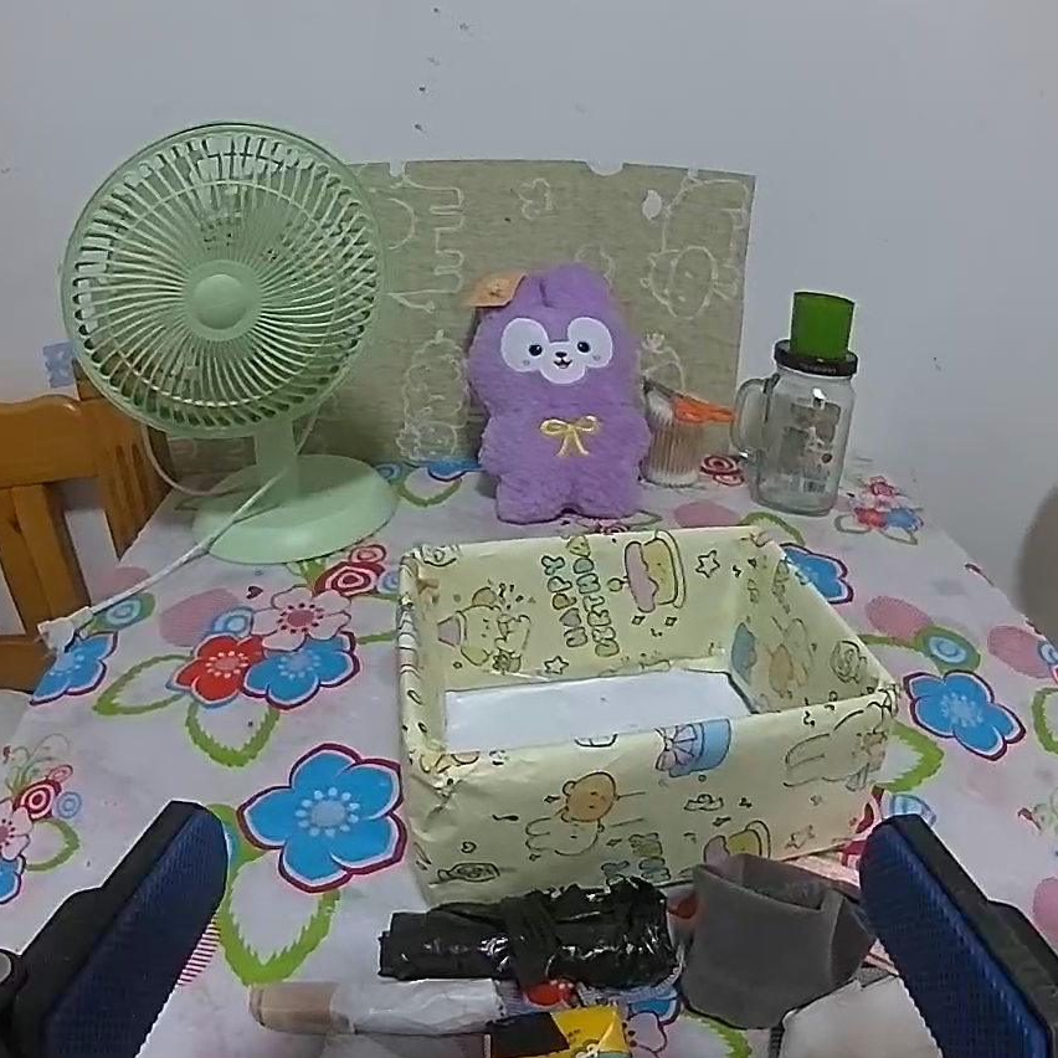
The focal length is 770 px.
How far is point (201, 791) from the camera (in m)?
0.362
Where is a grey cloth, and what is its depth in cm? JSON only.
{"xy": [775, 940], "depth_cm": 24.5}
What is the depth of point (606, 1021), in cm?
24.1
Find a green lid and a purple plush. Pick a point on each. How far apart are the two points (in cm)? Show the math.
Green lid: at (823, 318), depth ~ 55.9 cm
Purple plush: at (554, 374), depth ~ 59.1 cm
Difference across the image ~ 22.3 cm
Depth difference = 59.1 - 55.9 = 3.2 cm
Total distance = sqrt(difference across the image**2 + depth difference**2) = sqrt(22.3**2 + 3.2**2) = 22.5 cm
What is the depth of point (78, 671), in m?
0.441
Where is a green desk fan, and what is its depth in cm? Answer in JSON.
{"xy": [222, 262], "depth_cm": 40.3}
